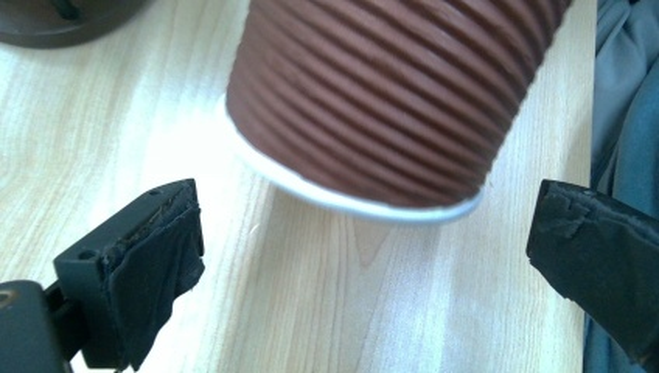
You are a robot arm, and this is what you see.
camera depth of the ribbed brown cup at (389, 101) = 68 millimeters
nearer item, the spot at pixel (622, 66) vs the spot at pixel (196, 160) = the spot at pixel (196, 160)
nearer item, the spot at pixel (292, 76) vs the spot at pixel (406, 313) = the spot at pixel (292, 76)
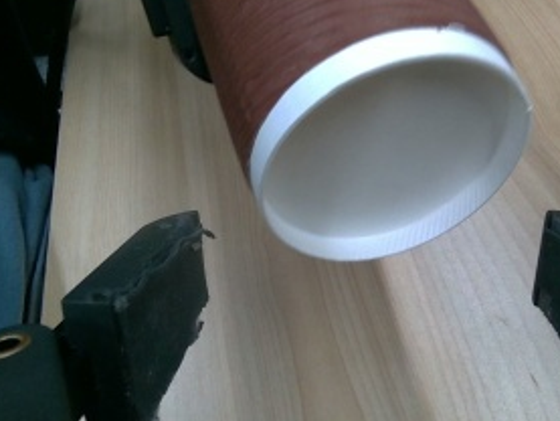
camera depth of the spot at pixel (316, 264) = 209 millimeters
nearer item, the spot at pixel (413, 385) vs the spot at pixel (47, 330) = the spot at pixel (47, 330)
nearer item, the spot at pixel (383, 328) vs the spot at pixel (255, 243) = the spot at pixel (383, 328)
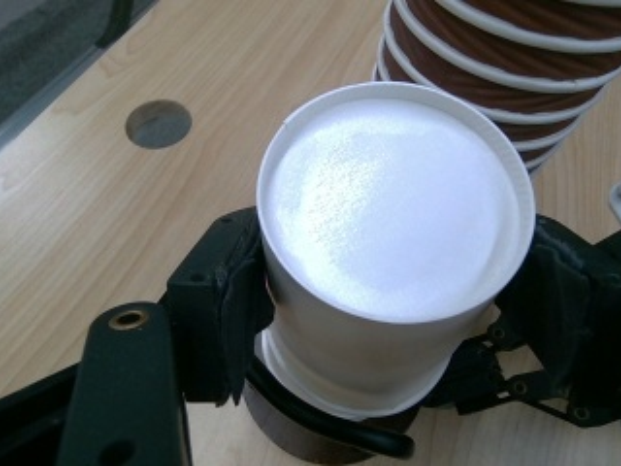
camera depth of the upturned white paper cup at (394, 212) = 85 millimeters
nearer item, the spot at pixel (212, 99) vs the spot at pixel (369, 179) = the spot at pixel (369, 179)
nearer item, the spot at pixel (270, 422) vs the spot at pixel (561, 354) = the spot at pixel (561, 354)
